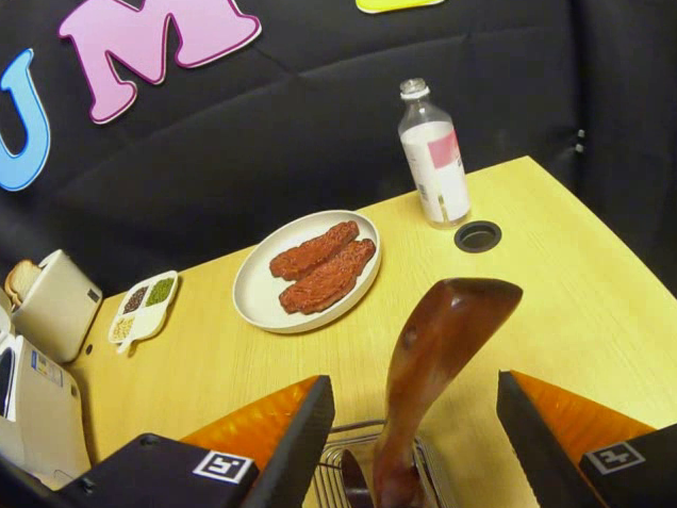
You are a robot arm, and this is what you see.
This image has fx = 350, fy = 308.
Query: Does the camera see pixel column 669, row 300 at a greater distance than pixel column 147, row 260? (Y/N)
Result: N
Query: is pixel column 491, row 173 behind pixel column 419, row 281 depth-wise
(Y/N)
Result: Y
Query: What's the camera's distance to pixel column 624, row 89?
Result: 0.400 meters
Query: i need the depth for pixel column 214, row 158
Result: 0.564 meters
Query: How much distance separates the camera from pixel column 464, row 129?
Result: 0.572 meters
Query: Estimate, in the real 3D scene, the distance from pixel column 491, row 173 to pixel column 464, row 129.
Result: 0.171 meters
